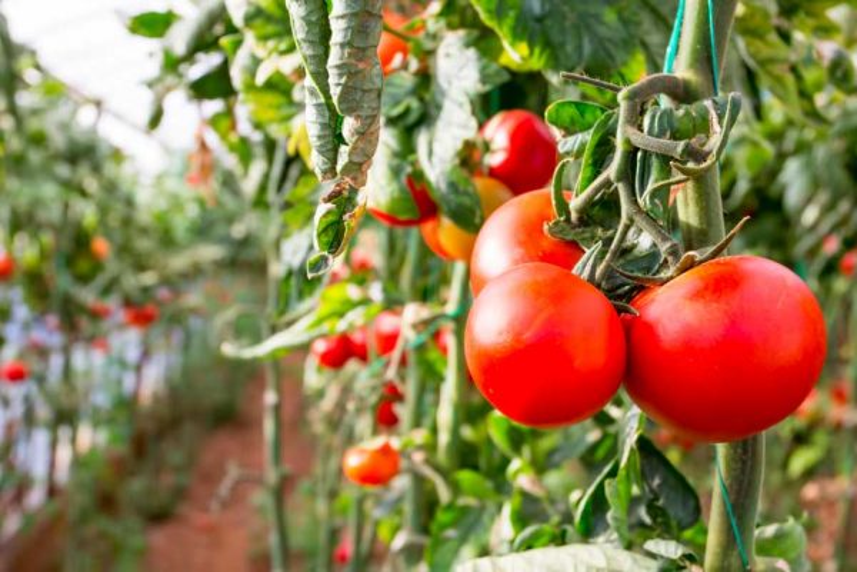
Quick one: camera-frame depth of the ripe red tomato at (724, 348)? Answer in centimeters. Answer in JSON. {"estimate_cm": 51.0}
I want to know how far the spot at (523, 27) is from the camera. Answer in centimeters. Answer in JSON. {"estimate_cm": 66.5}
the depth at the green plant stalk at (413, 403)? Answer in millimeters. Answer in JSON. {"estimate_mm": 985}
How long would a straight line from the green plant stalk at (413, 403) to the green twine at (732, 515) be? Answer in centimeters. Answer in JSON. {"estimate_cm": 42.0}
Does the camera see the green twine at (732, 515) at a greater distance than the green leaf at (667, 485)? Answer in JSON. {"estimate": false}
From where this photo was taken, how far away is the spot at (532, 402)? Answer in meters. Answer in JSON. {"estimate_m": 0.527}
